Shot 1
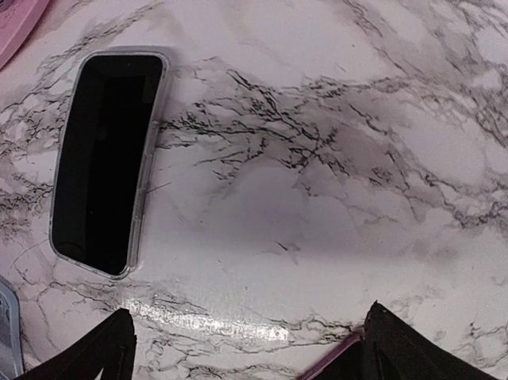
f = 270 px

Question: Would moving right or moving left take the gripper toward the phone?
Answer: left

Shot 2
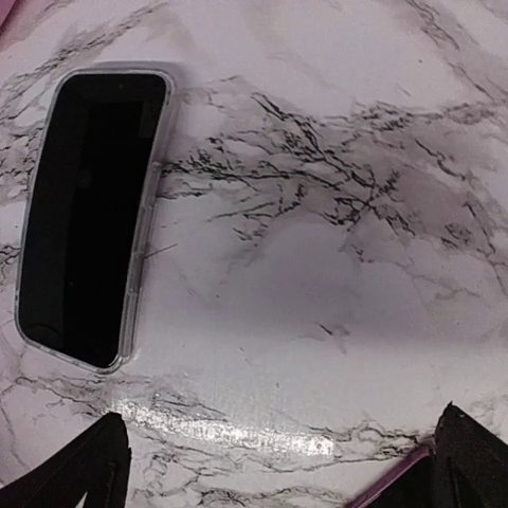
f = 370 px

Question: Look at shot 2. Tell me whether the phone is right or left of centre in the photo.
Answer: left

